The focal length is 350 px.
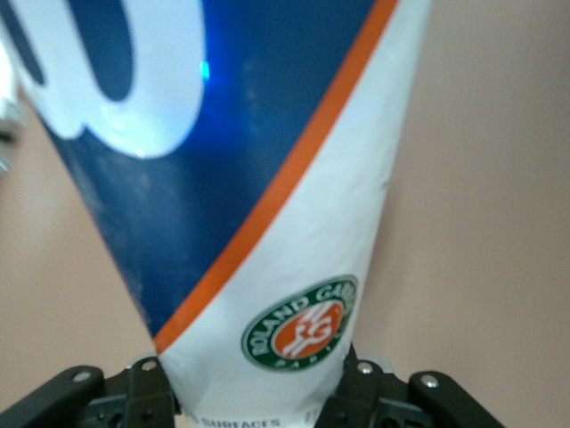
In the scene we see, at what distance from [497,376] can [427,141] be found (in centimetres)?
17.9

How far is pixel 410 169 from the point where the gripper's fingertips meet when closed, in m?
0.173

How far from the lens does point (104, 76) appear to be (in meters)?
0.048

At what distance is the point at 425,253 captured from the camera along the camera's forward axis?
0.260m

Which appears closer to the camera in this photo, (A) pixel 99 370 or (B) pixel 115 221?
(B) pixel 115 221

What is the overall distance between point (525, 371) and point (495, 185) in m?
0.134

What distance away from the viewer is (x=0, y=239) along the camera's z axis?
0.359 metres

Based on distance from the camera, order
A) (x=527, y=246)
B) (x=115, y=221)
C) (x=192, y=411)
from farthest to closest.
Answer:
(x=527, y=246)
(x=192, y=411)
(x=115, y=221)

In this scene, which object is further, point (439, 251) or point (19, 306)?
point (19, 306)

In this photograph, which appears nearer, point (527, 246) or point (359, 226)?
point (359, 226)

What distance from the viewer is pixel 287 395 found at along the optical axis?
0.094 meters

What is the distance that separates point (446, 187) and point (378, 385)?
0.620 ft

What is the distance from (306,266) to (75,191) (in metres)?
0.344

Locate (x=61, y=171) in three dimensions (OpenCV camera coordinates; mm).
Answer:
(-224, -46, 340)

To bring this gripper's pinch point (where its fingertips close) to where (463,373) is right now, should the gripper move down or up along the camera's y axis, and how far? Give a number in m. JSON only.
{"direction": "down", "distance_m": 0.053}

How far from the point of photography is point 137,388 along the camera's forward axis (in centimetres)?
10.0

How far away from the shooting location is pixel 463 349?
0.831ft

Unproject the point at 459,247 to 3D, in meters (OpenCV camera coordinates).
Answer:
(0.127, 0.022, 0.254)

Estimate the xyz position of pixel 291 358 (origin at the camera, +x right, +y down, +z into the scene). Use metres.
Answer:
(0.001, 0.034, 0.083)

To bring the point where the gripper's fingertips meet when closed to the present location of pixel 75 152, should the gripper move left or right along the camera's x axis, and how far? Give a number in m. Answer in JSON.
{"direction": "left", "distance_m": 0.025}

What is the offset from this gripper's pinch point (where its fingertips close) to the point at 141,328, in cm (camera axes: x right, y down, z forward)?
(-12.6, 4.1, 15.6)

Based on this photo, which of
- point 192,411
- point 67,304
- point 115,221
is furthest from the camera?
point 67,304

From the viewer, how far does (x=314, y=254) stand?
68mm

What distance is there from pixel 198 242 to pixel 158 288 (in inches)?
0.66

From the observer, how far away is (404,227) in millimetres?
263

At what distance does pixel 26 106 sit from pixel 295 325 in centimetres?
40.6

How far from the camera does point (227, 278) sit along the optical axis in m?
0.068
